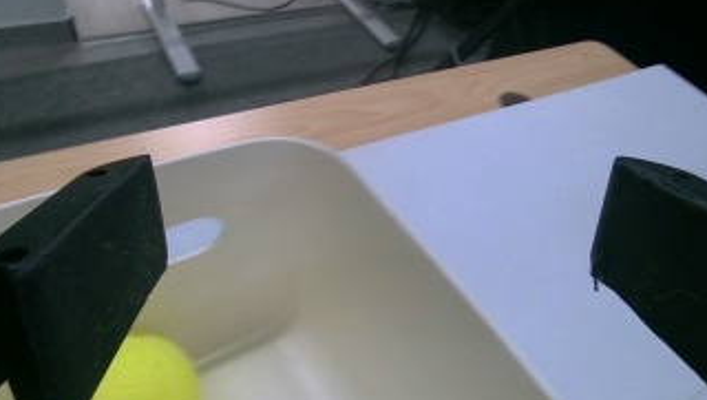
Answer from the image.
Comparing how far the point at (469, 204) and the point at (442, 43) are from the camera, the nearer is the point at (469, 204).
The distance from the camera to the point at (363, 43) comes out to 6.2 ft.
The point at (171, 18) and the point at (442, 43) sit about 3.5 ft from each other.
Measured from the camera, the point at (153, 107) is 4.6 ft away.
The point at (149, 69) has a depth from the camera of 5.0 ft.
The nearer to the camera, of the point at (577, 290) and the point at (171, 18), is the point at (577, 290).
